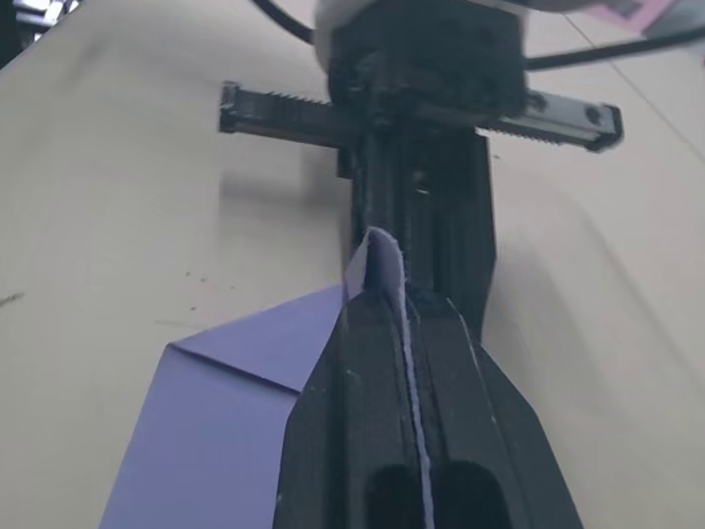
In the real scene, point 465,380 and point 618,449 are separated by 4.3 inches, point to point.
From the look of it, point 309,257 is 6.5 inches from the camera.
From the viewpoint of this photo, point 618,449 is 5.9 inches away.
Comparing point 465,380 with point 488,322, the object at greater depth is point 488,322.
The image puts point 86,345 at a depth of 4.7 inches.
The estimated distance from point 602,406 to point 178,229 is 5.5 inches.
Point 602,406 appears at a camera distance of 6.3 inches.
